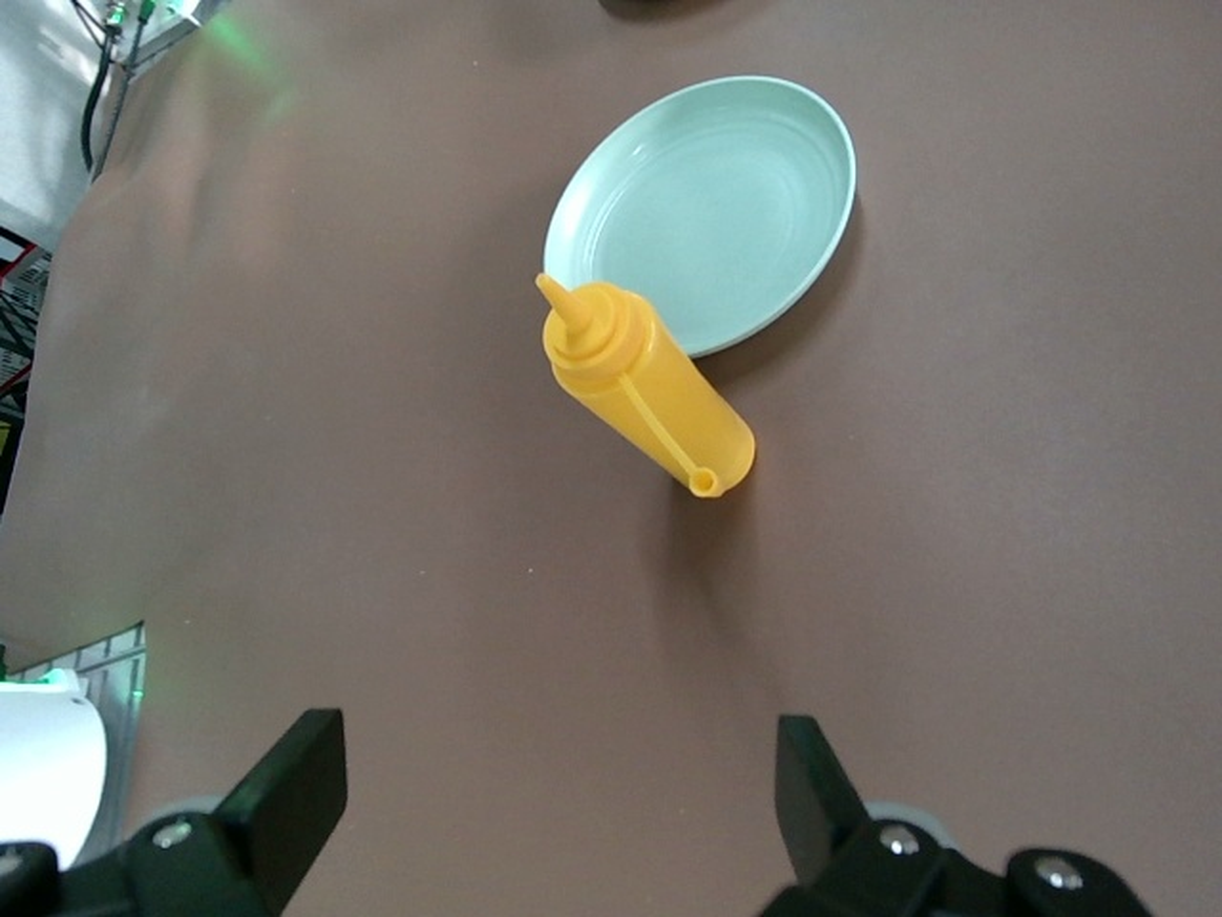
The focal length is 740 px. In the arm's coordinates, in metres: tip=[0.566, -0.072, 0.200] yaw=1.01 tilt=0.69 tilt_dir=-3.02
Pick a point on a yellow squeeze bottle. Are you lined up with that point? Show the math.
Yellow squeeze bottle: pixel (613, 354)
Spot straight below the gripper: (798, 748)
Error right in the picture ≈ -0.016 m
Error up in the picture ≈ 0.131 m
Picture right, in the arm's axes = (cos(yaw), sin(yaw)) = (cos(1.01), sin(1.01)) = (0.532, 0.847)
Picture up, in the arm's axes = (-sin(yaw), cos(yaw)) = (-0.847, 0.532)
Move = error right × picture right + error up × picture up = -0.016 × (0.532, 0.847) + 0.131 × (-0.847, 0.532) = (-0.119, 0.056) m
Goal = tip + move = (0.566, -0.072) + (-0.119, 0.056) = (0.447, -0.016) m
Distance to move = √((-0.119)² + 0.056²) = 0.132 m
Lined up (within 0.02 m)? 0.132 ≥ 0.02, so no
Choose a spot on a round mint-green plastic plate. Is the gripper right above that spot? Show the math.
Round mint-green plastic plate: pixel (711, 209)
Spot straight below the gripper: (798, 748)
Error right in the picture ≈ -0.020 m
Error up in the picture ≈ 0.314 m
Picture right, in the arm's axes = (cos(yaw), sin(yaw)) = (cos(1.01), sin(1.01)) = (0.532, 0.847)
Picture up, in the arm's axes = (-sin(yaw), cos(yaw)) = (-0.847, 0.532)
Move = error right × picture right + error up × picture up = -0.020 × (0.532, 0.847) + 0.314 × (-0.847, 0.532) = (-0.277, 0.150) m
Goal = tip + move = (0.566, -0.072) + (-0.277, 0.150) = (0.289, 0.078) m
Distance to move = √((-0.277)² + 0.150²) = 0.315 m
Lined up (within 0.02 m)? 0.315 ≥ 0.02, so no
